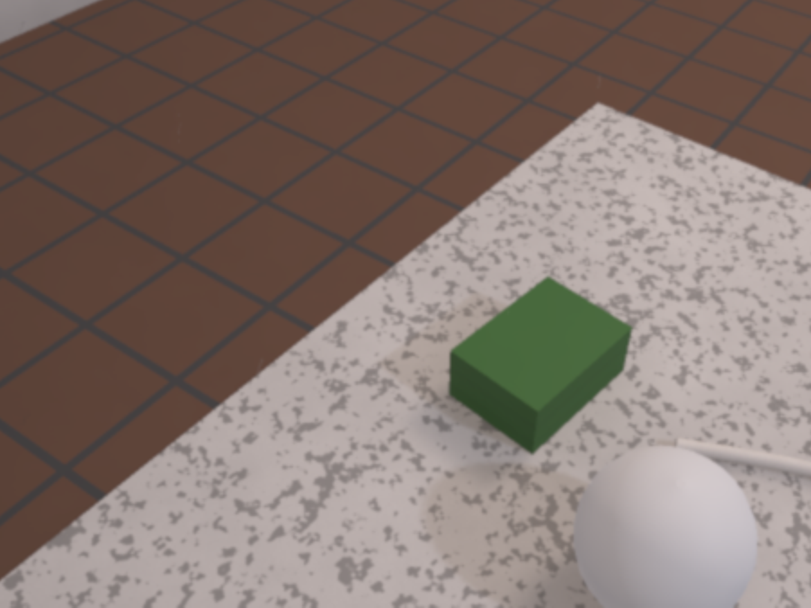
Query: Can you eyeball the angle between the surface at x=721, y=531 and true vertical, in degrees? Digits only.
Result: 54
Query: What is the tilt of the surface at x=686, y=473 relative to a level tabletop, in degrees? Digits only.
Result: 10
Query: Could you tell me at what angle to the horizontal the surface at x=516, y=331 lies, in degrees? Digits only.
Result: 0
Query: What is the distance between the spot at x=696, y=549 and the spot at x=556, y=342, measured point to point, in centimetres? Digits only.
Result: 11.2
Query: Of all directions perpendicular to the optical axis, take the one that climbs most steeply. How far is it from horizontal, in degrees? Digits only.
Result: 46
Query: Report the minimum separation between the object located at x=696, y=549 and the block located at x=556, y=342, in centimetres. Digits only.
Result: 3.6
